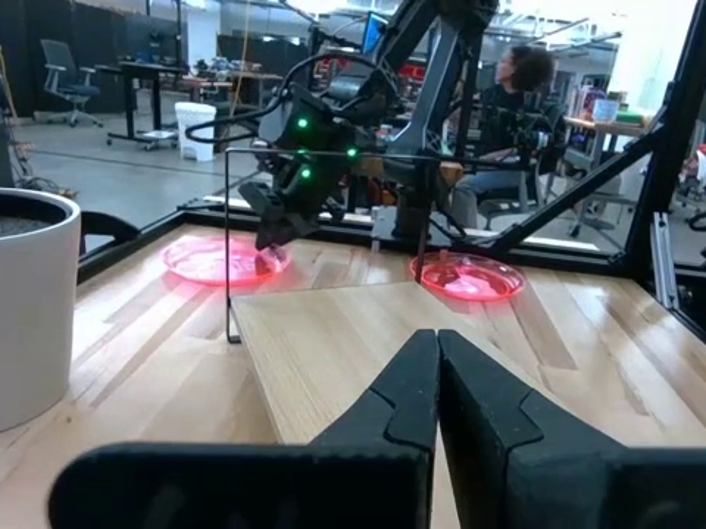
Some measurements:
Let me check the distance from the point at [592, 69] to the point at [466, 24]. In inches, please. Just the number.

172.8

Let me check the distance from the point at [119, 347] to the point at [478, 359]. In inches, please. Just the number.

17.1

Let me check the distance from the point at [650, 340] to the point at [187, 75]. In inches, please. Just the number.

209.2

Estimate the distance from the camera to the point at [466, 24]. In inches, please. Just the number.

26.3

From the camera's point of view, which is nearer: the point at [280, 24] or the point at [478, 359]?

point at [478, 359]

farther from camera: the point at [187, 75] or the point at [592, 69]?

point at [187, 75]

Estimate the distance from the camera to the point at [119, 347]. In inches, please. Just the number.

17.6

In this picture, how far from the camera is the point at [650, 340], in inches? Just the number.

21.8

